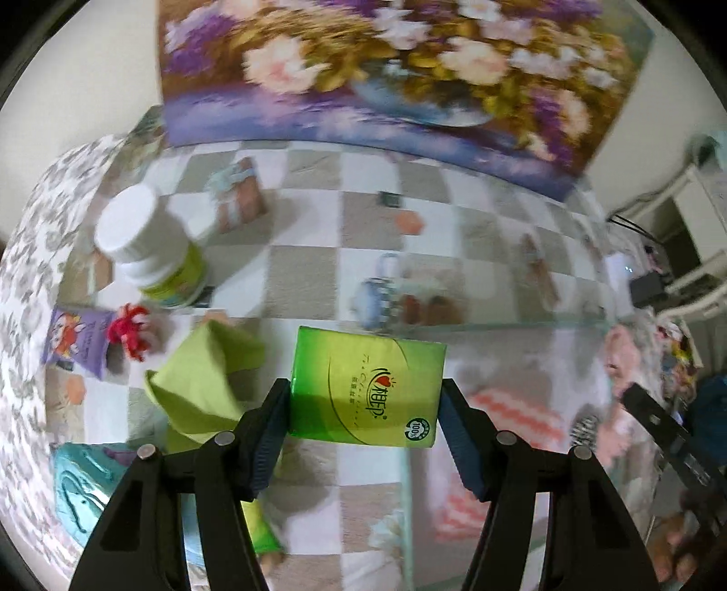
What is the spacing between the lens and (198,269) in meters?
0.188

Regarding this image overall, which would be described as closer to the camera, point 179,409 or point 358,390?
point 358,390

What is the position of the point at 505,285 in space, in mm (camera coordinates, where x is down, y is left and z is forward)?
(-29, -152, 268)

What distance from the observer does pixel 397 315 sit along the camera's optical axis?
237mm

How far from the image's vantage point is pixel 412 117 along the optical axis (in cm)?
26.1

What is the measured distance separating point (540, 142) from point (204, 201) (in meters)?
0.423

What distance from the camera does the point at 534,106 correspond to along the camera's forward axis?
0.734ft

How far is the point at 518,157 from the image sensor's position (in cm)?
29.5

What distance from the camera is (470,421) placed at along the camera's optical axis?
92 mm

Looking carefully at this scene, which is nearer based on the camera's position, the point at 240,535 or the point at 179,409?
the point at 240,535

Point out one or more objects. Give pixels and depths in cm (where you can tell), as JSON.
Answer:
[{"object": "green tissue pack", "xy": [367, 389], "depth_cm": 10.7}, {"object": "crumpled green cloth", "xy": [205, 382], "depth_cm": 16.0}, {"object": "checkered counter", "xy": [300, 268], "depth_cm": 23.4}, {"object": "green label", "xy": [179, 279], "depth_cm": 16.7}, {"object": "teal pouch", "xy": [84, 491]}, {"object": "purple packet", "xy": [77, 341]}]

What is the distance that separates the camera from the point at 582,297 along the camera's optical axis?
291 mm

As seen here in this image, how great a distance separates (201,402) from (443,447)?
0.191 metres

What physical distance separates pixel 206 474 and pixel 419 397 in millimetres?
83

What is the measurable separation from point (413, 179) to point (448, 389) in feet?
0.848

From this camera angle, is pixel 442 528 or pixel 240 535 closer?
pixel 240 535

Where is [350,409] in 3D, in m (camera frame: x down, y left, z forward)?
(0.038, 0.005, 0.105)

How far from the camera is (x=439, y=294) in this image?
9.85 inches
